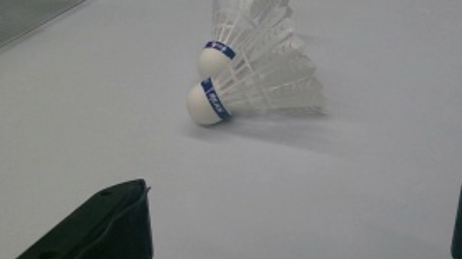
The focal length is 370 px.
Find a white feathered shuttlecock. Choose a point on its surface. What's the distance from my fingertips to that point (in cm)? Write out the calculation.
Where the fingertips would meet: pixel (299, 193), depth ≈ 11.2 cm
White feathered shuttlecock: pixel (270, 84), depth ≈ 20.2 cm
Forward = object depth − fingertip depth = 20.2 − 11.2 = 9.0 cm
Right of the fingertips ≈ -0.9 cm
Down from the fingertips ≈ -5.5 cm
Straight-line distance = √(forward² + right² + down²) = √(9.0² + (-0.9)² + (-5.5)²) = 10.6 cm
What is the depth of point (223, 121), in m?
0.23
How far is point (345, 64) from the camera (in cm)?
26.0
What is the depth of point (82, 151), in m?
0.23
